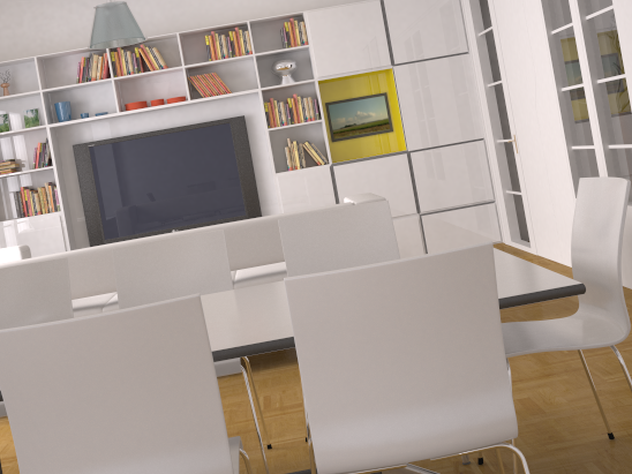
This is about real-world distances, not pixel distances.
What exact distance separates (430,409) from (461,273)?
32cm

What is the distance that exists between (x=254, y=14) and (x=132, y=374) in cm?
793

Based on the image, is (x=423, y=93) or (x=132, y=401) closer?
(x=132, y=401)

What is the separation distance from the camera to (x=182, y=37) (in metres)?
9.73

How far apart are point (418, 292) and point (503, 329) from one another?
1.29 metres

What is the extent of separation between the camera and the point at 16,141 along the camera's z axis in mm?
9727

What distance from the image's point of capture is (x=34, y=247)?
953 centimetres

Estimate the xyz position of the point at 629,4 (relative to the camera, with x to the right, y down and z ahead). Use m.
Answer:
(1.70, -1.26, 5.46)

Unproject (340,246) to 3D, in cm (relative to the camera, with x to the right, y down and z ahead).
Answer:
(10, 4, 430)

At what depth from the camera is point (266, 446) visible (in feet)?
14.4

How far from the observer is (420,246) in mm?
9700

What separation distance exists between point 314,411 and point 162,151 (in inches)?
299

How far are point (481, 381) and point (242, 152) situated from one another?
297 inches

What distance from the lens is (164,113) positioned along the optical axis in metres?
9.78

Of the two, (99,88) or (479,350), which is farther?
(99,88)

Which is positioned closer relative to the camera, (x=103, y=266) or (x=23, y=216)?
(x=103, y=266)

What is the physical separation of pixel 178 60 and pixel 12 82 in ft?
5.23

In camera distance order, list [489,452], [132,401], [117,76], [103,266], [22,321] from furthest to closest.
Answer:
[117,76]
[103,266]
[22,321]
[489,452]
[132,401]

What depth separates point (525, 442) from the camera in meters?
3.84

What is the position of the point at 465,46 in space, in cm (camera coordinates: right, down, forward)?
(142, -180, 957)

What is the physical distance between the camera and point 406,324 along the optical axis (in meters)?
2.32

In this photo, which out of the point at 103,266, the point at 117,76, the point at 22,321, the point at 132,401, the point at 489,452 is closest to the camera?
the point at 132,401

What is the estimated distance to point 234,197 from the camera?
9.80 meters
